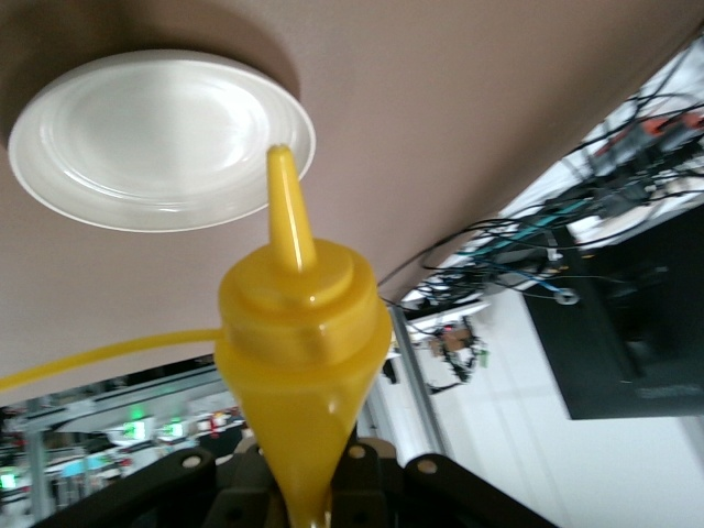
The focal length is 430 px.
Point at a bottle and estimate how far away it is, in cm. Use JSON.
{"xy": [303, 342], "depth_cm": 9.6}
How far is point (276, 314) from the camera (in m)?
0.10
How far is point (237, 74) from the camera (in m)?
0.26
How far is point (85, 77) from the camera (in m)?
0.22
